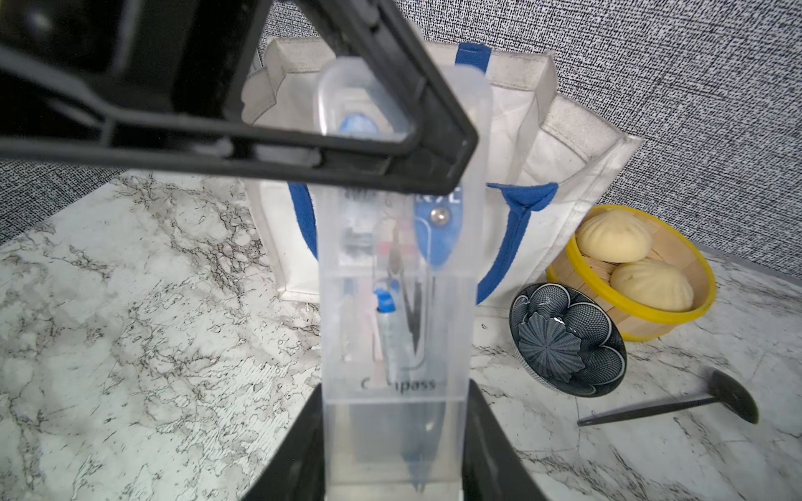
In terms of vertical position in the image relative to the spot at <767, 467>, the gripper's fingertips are further up.
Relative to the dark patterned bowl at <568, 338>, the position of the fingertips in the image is lower.
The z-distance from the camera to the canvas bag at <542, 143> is 10.4 inches.
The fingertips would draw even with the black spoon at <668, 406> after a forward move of 5.6 inches.
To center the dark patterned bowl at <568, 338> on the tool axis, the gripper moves 8.2 inches to the right and 6.1 inches down.
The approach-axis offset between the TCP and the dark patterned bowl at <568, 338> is 7.5 inches.
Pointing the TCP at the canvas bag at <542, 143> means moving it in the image up.
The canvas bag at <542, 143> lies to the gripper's right.
